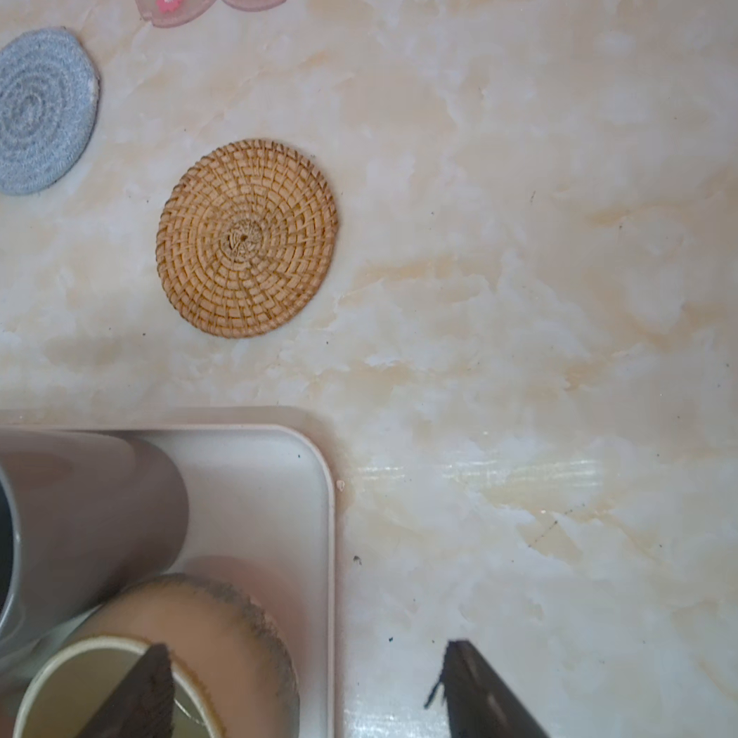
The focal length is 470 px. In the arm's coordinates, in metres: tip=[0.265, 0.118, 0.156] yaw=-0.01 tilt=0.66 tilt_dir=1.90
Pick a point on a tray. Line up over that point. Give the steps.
Tray: at (255, 469)
Spot straight below the gripper: (374, 555)
Offset right in the picture ~ -0.061 m
Offset up in the picture ~ 0.039 m
Picture right, in the arm's axes = (cos(yaw), sin(yaw)) = (cos(-0.01), sin(-0.01)) = (1.000, -0.010)
Picture up, in the arm's axes = (-sin(yaw), cos(yaw)) = (0.010, 1.000)
Move = offset right * picture right + offset up * picture up = -0.061 * (1.000, -0.010) + 0.039 * (0.010, 1.000) = (-0.061, 0.040) m
New position = tip + move = (0.265, 0.118) + (-0.061, 0.040) = (0.204, 0.158) m
Distance to move = sqrt((-0.061)**2 + 0.040**2) = 0.073 m
Lined up to begin with (within 0.02 m)? 0.073 >= 0.02, so no
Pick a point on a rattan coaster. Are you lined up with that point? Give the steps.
Rattan coaster: at (246, 235)
Spot straight below the gripper: (374, 555)
Offset right in the picture ~ -0.068 m
Offset up in the picture ~ 0.161 m
Picture right, in the arm's axes = (cos(yaw), sin(yaw)) = (cos(-0.01), sin(-0.01)) = (1.000, -0.010)
Picture up, in the arm's axes = (-sin(yaw), cos(yaw)) = (0.010, 1.000)
Move = offset right * picture right + offset up * picture up = -0.068 * (1.000, -0.010) + 0.161 * (0.010, 1.000) = (-0.066, 0.162) m
New position = tip + move = (0.265, 0.118) + (-0.066, 0.162) = (0.199, 0.280) m
Distance to move = sqrt((-0.066)**2 + 0.162**2) = 0.175 m
Lined up (within 0.02 m)? 0.175 >= 0.02, so no
